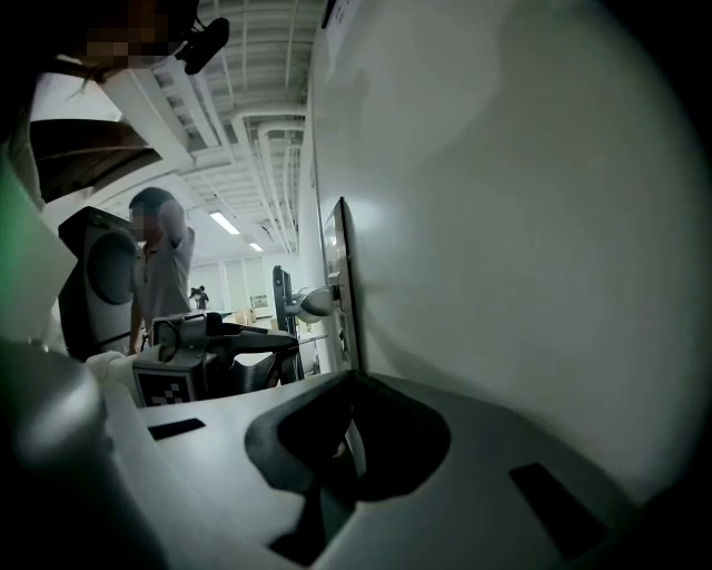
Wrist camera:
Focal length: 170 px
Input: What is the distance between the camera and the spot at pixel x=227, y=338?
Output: Approx. 6.6 inches.
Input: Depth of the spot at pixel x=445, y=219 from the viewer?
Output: Approx. 3.1 inches.
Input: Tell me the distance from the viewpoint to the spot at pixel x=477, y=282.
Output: Approx. 2.6 inches.
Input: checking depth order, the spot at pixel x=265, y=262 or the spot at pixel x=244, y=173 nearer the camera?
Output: The spot at pixel x=244, y=173.
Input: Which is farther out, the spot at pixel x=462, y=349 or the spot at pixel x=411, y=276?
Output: The spot at pixel x=411, y=276.
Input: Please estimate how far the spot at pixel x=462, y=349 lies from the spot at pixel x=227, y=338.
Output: Approx. 8.9 inches.
